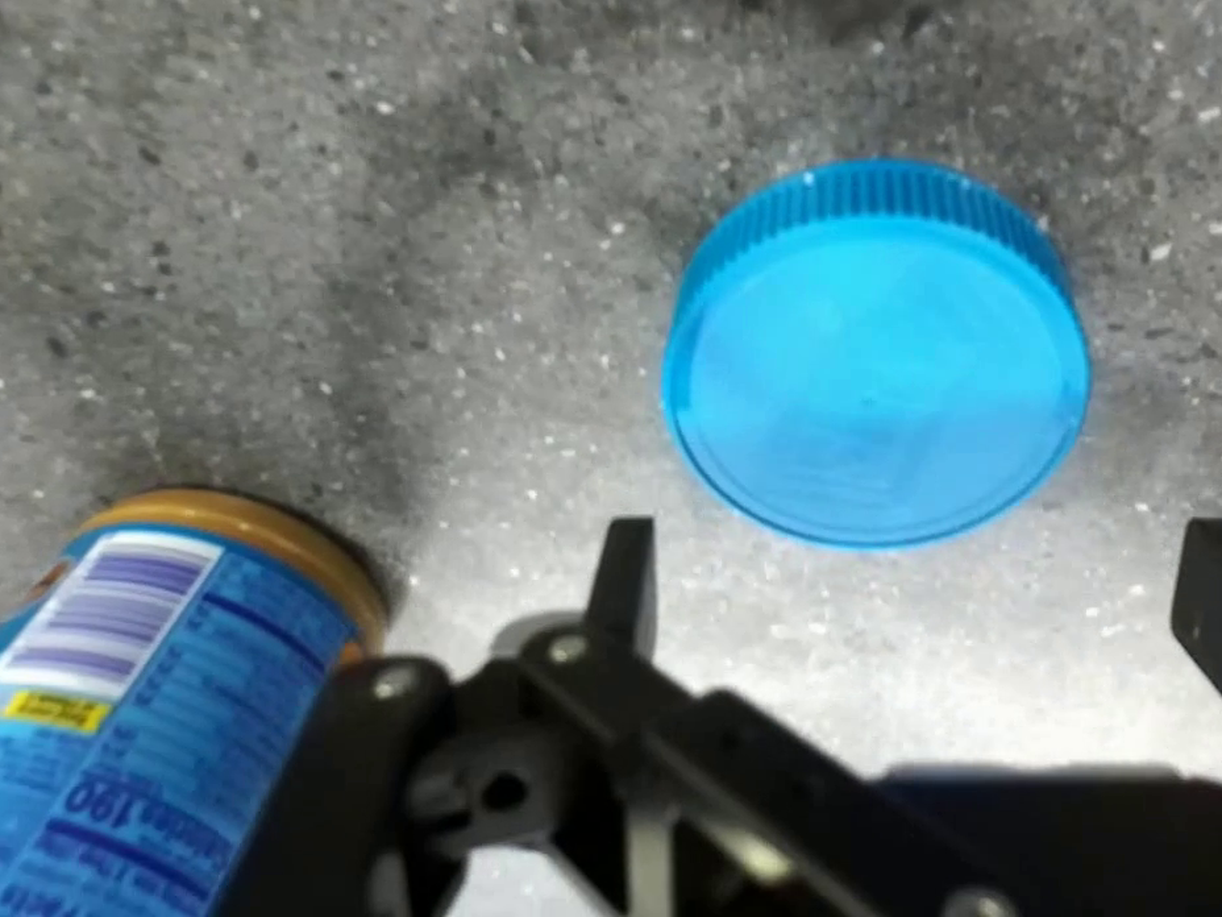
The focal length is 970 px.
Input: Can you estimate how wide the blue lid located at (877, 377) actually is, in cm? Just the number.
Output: 6.2
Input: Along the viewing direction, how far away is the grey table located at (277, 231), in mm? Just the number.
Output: 171
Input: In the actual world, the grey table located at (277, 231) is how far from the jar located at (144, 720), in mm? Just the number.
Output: 91
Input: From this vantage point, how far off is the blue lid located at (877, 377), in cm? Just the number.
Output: 14.7
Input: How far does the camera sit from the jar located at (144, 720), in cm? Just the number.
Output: 17.3
